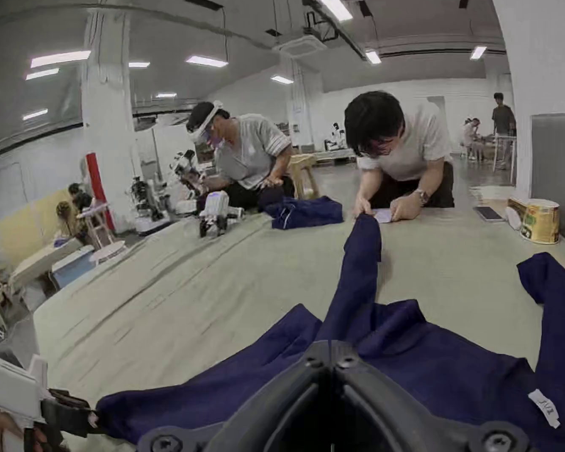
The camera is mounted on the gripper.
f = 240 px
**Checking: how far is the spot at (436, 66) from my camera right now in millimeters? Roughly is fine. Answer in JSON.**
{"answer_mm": 6018}

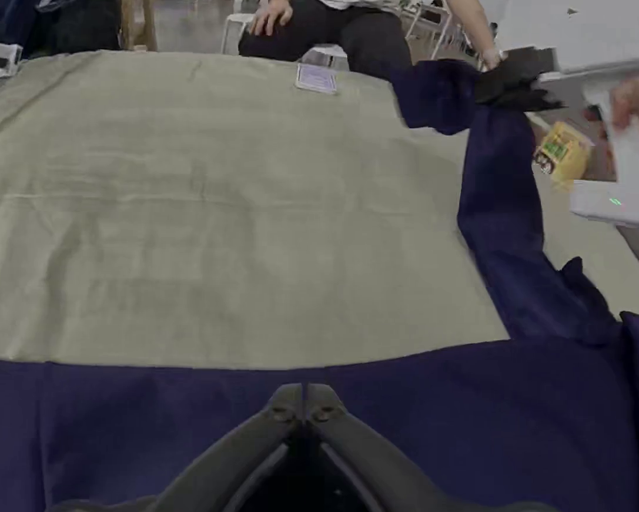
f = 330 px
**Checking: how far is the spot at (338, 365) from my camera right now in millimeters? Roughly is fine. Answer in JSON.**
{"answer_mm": 204}

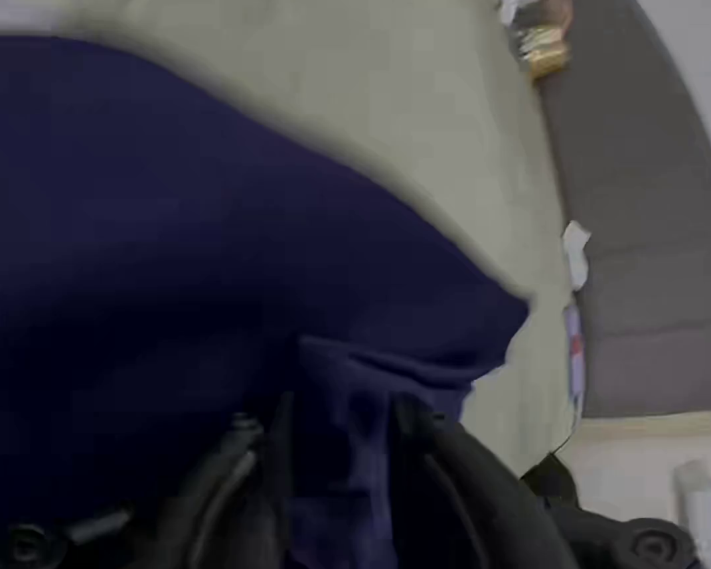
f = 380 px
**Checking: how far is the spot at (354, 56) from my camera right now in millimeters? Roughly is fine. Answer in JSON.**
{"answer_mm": 226}

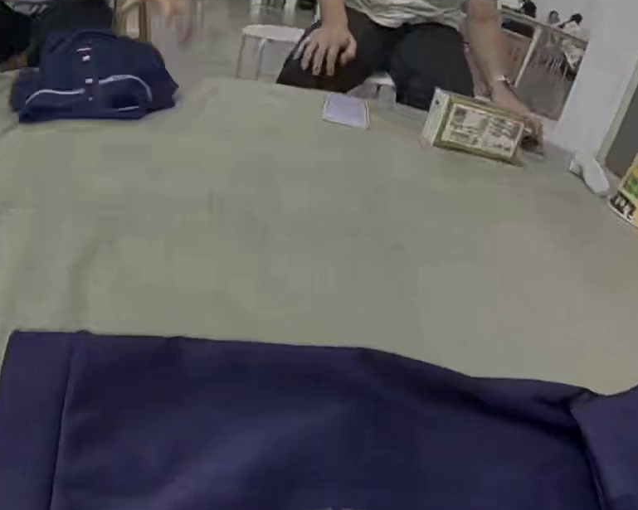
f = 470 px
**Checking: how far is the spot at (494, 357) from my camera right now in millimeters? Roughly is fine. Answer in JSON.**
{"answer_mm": 344}

